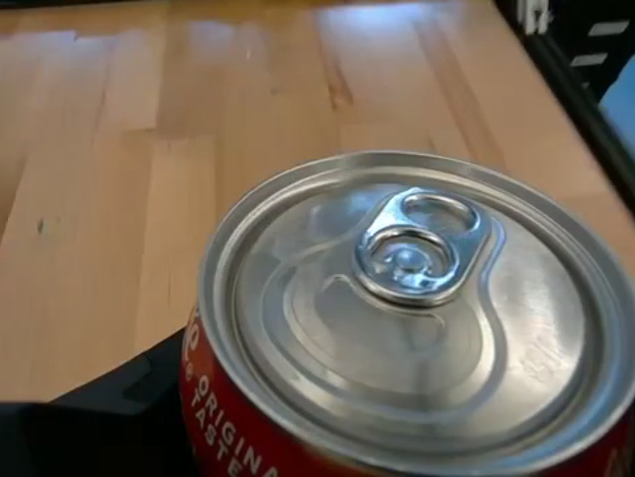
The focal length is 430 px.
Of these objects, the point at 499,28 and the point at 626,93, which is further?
the point at 626,93

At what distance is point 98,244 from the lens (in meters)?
0.278

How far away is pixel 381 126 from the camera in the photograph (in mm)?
337

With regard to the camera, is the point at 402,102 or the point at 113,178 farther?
the point at 402,102

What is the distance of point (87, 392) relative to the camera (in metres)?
0.061

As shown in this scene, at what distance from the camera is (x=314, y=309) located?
66 millimetres

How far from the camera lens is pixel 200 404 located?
0.065m

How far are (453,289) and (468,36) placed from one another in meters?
0.412

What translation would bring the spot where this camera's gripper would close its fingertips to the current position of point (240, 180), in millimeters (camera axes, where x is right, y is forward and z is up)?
(-65, 198, 61)

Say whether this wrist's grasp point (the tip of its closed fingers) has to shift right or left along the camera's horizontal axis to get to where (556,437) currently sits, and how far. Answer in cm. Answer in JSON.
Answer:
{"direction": "right", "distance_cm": 2.1}

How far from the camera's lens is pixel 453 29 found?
410 mm

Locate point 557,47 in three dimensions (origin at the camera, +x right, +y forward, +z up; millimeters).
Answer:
(221, 393, 176)

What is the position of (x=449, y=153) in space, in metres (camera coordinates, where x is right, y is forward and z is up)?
(0.098, 0.321, 0.064)

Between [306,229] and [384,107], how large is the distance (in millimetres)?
295

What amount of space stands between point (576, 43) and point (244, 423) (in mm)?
637

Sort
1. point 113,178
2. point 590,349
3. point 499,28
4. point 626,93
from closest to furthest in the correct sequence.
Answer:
point 590,349 < point 113,178 < point 499,28 < point 626,93

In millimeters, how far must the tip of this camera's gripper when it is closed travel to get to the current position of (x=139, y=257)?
205

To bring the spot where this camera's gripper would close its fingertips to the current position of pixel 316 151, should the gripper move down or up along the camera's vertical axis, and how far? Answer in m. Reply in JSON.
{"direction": "up", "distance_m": 0.085}

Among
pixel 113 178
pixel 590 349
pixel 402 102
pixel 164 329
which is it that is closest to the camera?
pixel 590 349

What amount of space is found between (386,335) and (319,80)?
1.120 feet

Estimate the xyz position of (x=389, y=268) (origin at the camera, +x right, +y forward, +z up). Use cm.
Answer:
(1.2, 6.9, -0.5)

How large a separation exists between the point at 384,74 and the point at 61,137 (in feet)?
0.882

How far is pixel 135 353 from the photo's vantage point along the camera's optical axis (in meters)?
0.239

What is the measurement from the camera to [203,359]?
2.53 inches

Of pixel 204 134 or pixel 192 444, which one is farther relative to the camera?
pixel 204 134

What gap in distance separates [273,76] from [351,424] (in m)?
0.359

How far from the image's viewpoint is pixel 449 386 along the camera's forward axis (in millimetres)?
59
